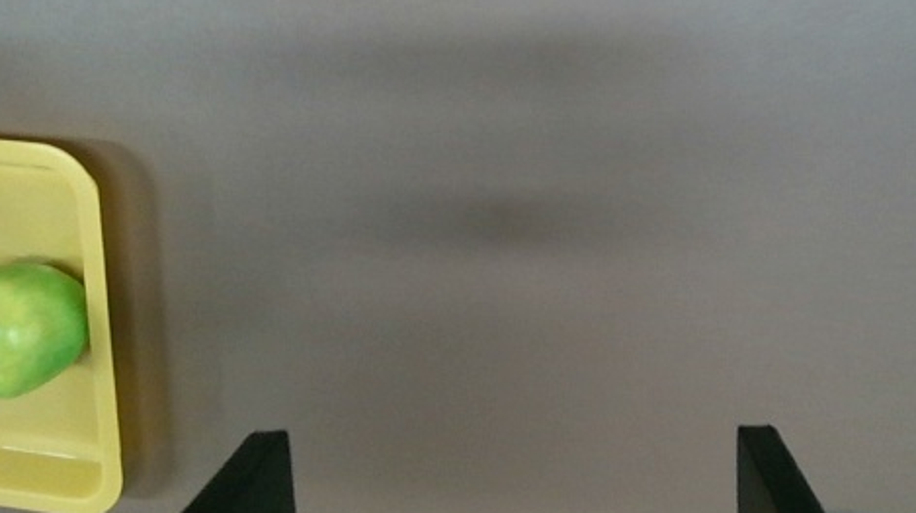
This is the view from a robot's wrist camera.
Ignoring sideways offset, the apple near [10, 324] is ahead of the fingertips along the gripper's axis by 28.0 cm.
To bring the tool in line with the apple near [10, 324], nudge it left.
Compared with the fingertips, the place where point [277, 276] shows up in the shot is higher.
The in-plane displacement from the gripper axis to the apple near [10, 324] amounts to 31.7 cm left and 6.7 cm down.
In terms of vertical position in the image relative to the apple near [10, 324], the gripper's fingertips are further down.
